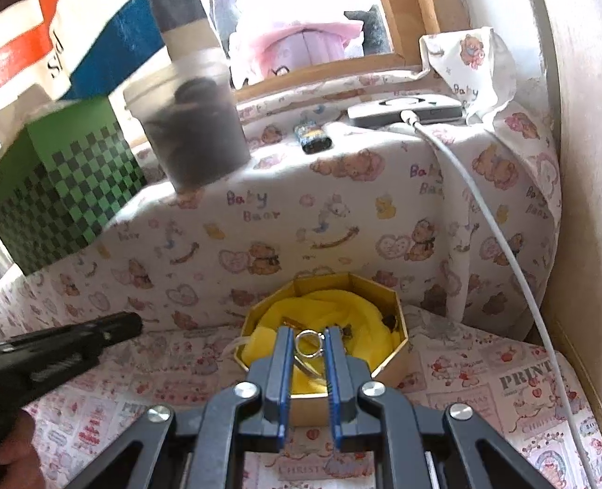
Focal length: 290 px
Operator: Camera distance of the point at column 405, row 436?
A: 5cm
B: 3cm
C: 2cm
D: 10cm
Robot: A
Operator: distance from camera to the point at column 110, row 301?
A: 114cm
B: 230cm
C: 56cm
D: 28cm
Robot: D
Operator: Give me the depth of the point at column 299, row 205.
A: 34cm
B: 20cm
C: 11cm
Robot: B
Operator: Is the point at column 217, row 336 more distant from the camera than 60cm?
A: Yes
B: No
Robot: B
